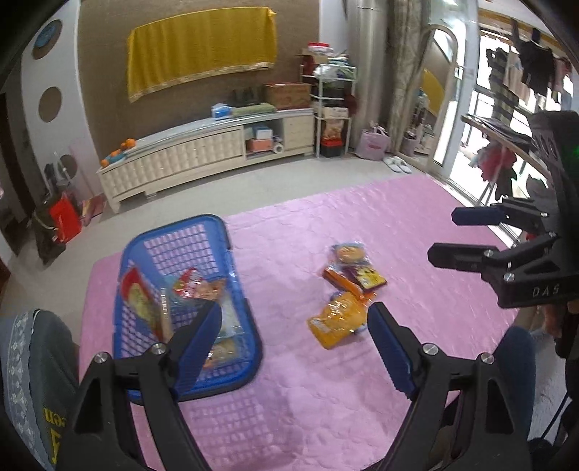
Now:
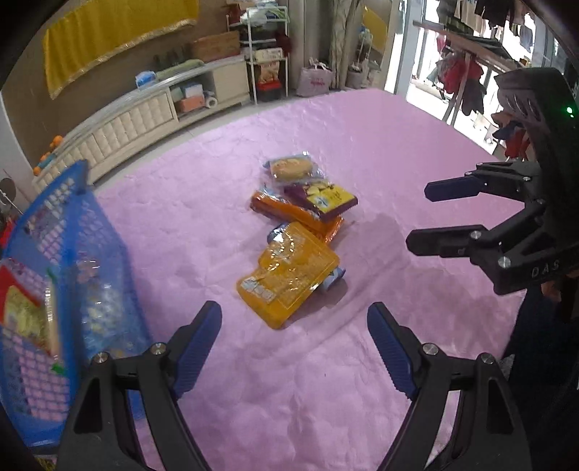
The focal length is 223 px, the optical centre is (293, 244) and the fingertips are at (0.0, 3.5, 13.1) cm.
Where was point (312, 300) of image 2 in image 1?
[349, 337]
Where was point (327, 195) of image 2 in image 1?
[369, 277]
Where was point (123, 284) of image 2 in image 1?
[233, 305]
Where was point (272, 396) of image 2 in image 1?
[317, 385]
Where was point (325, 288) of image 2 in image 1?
[358, 332]
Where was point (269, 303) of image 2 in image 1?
[325, 334]
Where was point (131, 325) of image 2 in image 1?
[246, 331]
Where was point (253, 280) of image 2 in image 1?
[318, 320]
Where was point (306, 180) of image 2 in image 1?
[358, 264]
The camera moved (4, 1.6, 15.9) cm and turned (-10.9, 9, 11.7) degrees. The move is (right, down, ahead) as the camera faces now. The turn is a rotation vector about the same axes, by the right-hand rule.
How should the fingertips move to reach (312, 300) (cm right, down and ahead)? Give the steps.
Same point in image 1: (349, 337)
Lens distortion: too large to triangulate
Depth ≈ 19.9 cm
Right of the camera = (x − centre x) × depth / focal length = (312 − 293) × 19.9 / 223 = 1.7 cm
Down from the camera = (y − centre y) × depth / focal length = (300 − 244) × 19.9 / 223 = 5.0 cm
From the fingertips = (right, down, depth) − fingertips = (1.7, 5.0, 19.9) − (0.0, 3.5, 13.1) = (1.7, 1.5, 6.8) cm
Between the fingers? no
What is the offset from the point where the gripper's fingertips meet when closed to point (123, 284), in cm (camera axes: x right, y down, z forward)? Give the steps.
Same point in image 1: (233, 305)
Lens distortion: too large to triangulate
Depth ≈ 17.3 cm
Right of the camera ≈ -17.1 cm
Down from the camera ≈ 4.0 cm
From the fingertips = (right, down, depth) − fingertips = (-17.1, 4.0, 17.3) − (0.0, 3.5, 13.1) = (-17.1, 0.5, 4.2) cm
Between the fingers? no
